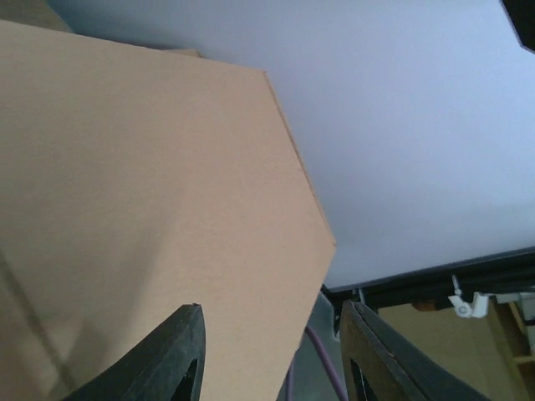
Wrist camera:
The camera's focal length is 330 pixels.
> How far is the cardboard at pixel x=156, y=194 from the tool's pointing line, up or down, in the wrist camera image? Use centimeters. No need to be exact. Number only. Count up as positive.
2
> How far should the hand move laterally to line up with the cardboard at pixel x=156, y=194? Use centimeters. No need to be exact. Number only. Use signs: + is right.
-5
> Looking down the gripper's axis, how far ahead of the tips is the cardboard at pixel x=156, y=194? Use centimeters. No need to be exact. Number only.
5
